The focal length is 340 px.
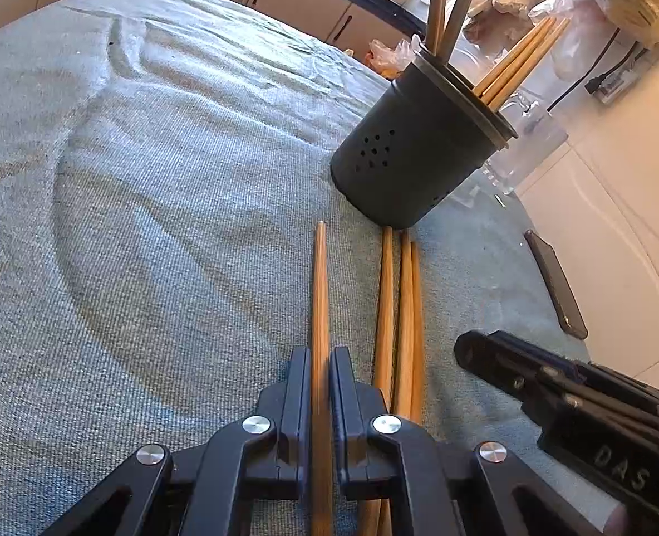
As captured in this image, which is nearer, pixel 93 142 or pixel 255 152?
pixel 93 142

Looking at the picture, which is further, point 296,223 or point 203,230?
point 296,223

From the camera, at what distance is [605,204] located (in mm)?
465

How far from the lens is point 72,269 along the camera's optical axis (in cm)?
9.4

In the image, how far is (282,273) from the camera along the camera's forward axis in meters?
0.15

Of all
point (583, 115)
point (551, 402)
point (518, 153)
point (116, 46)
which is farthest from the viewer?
point (583, 115)

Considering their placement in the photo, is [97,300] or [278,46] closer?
[97,300]

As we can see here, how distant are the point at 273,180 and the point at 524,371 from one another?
15.4 cm

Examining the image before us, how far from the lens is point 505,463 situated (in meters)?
0.06

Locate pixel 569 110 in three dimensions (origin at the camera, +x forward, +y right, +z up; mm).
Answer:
(554, 527, 342)

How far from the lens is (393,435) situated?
0.250 ft

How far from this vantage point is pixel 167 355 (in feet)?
0.33

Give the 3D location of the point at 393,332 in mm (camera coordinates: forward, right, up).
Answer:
(164, 32, -31)

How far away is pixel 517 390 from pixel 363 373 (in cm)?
6.6

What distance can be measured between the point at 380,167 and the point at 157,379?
0.16 metres

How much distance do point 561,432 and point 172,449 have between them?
0.391 feet

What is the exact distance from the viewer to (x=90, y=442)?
70 mm

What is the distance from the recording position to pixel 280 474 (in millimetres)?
66

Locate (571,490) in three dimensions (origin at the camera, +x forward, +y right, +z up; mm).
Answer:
(178, 197, -178)

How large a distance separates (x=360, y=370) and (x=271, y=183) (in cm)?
10.6

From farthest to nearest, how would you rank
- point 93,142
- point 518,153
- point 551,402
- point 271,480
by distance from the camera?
point 518,153 → point 93,142 → point 551,402 → point 271,480

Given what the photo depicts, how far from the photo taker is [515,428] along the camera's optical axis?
0.18 metres

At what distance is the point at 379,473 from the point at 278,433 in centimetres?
2.7
